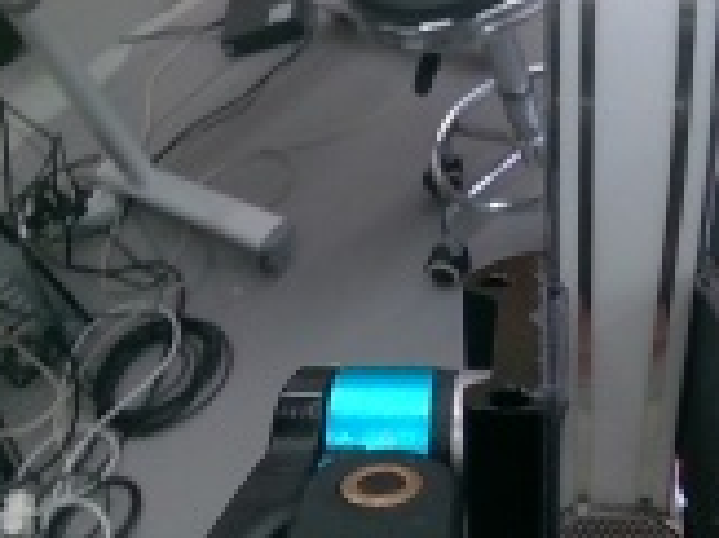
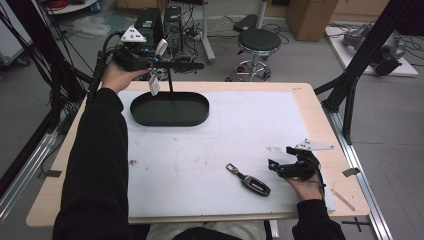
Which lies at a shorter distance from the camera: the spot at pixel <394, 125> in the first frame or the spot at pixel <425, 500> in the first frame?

Looks like the spot at pixel <425, 500> in the first frame.

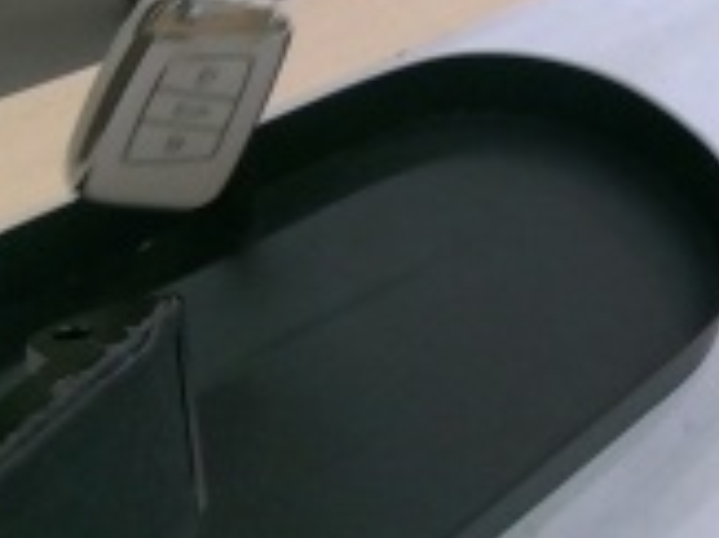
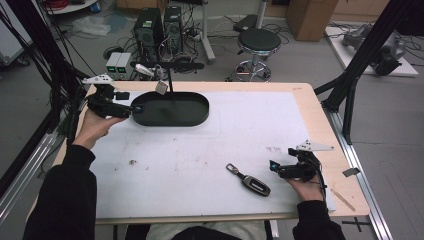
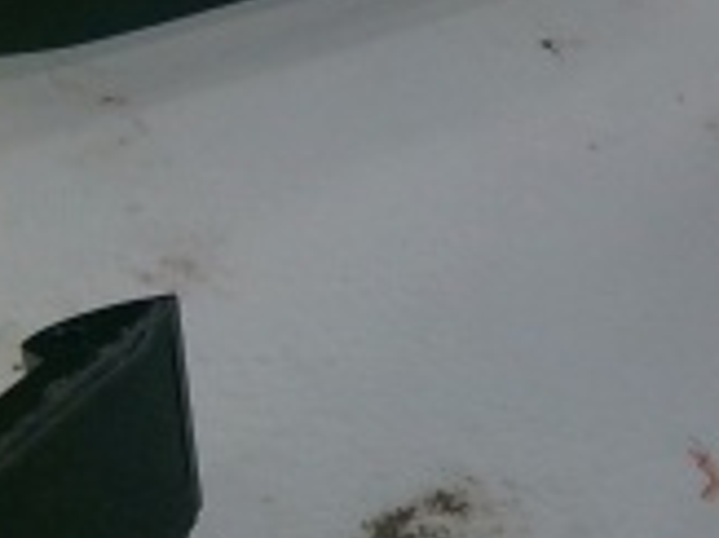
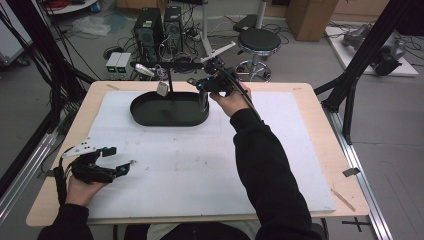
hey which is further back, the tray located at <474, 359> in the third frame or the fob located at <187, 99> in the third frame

The tray, I'd say.

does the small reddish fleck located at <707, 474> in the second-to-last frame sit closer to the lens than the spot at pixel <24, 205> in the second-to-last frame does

yes

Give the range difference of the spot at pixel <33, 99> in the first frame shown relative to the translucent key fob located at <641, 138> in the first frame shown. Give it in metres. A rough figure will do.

That's about 2.2 m.

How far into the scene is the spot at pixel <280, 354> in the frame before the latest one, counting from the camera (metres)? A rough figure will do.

Roughly 0.2 m from the viewpoint.

